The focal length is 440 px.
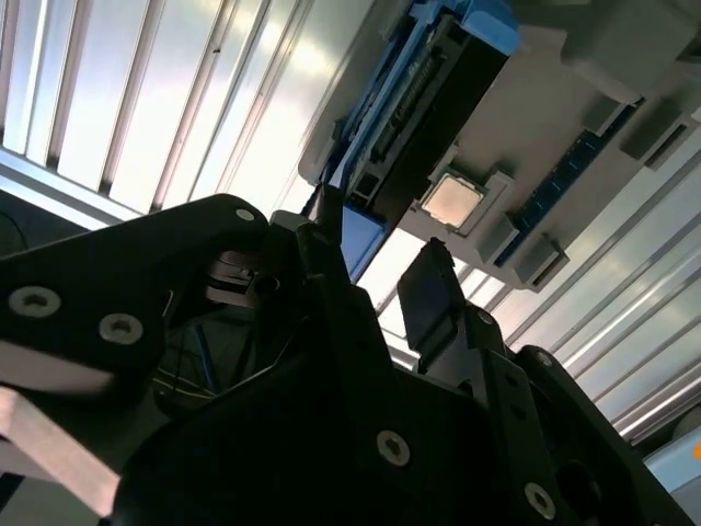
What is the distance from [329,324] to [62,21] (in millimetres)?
305

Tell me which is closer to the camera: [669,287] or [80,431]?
[80,431]

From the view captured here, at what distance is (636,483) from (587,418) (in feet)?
0.06

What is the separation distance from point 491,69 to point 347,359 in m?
0.10

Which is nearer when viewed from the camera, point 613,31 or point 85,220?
point 613,31

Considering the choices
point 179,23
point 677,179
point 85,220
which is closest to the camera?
point 179,23

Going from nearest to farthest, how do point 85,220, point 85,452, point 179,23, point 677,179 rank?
point 85,452 < point 179,23 < point 677,179 < point 85,220

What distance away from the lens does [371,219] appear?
15.7 centimetres

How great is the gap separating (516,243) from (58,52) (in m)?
0.33

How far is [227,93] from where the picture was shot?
291 millimetres

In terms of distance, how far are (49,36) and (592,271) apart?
42.4 cm

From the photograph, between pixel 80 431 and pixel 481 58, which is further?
pixel 481 58

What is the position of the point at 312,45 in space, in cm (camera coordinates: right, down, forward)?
(-2.3, -13.5, 27.2)

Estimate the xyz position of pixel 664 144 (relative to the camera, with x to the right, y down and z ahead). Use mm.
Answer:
(195, -71, 265)

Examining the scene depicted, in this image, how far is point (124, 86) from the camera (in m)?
0.29

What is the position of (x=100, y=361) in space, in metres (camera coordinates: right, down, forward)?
(-0.036, 0.015, 0.062)

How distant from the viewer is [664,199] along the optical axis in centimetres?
31.4

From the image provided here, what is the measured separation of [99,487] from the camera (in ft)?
0.20

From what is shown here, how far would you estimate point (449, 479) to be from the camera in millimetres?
73

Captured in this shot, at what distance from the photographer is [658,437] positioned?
1.416ft

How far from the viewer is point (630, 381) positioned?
0.41 meters

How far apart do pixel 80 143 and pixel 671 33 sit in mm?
346

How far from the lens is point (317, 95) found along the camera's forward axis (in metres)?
0.29
